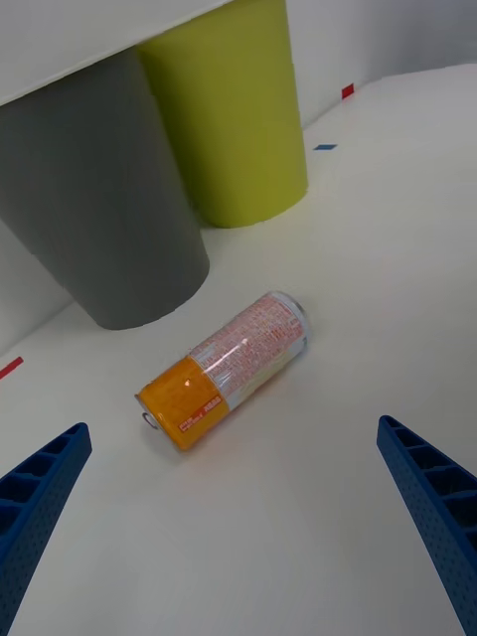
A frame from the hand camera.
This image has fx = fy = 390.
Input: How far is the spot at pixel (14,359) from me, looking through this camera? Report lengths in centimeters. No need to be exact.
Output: The camera is 46 cm from the spot at pixel (14,359).
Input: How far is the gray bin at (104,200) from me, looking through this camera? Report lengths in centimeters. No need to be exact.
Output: The camera is 33 cm from the gray bin at (104,200).
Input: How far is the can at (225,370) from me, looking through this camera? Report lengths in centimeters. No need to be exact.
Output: The camera is 27 cm from the can at (225,370).
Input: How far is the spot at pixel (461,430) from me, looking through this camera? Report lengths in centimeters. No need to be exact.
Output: The camera is 23 cm from the spot at pixel (461,430).
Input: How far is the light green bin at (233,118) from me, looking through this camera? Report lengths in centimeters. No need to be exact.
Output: The camera is 42 cm from the light green bin at (233,118).
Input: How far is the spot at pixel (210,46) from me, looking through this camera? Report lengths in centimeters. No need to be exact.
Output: The camera is 37 cm from the spot at pixel (210,46).
